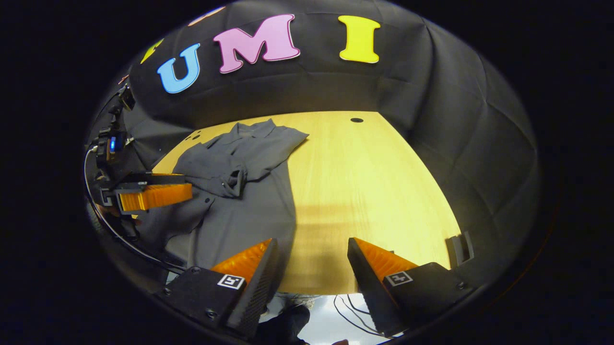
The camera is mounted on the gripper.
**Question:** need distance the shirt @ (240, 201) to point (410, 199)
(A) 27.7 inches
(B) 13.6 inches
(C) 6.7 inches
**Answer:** (B) 13.6 inches

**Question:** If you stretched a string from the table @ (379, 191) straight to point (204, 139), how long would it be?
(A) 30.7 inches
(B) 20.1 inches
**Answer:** (A) 30.7 inches

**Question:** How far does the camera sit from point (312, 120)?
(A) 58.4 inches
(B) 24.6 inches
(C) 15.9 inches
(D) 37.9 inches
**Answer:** (B) 24.6 inches

